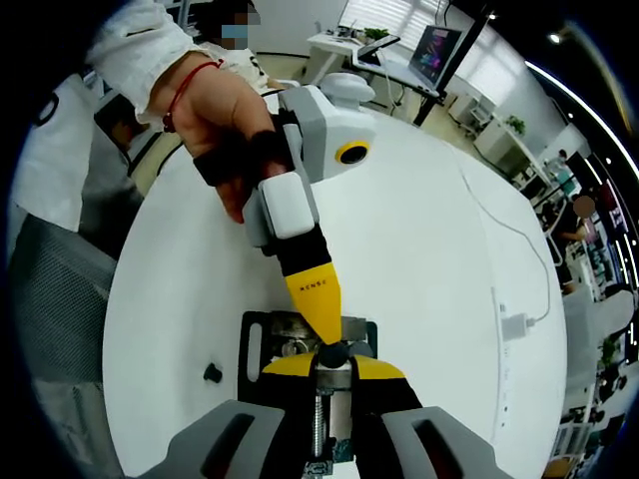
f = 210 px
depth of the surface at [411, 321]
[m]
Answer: about 0.232 m
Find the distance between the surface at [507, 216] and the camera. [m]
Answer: about 0.444 m
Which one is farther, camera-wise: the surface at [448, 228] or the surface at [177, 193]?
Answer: the surface at [448, 228]
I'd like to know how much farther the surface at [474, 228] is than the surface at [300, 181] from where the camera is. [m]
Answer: about 0.255 m
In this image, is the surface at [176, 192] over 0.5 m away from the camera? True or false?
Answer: false
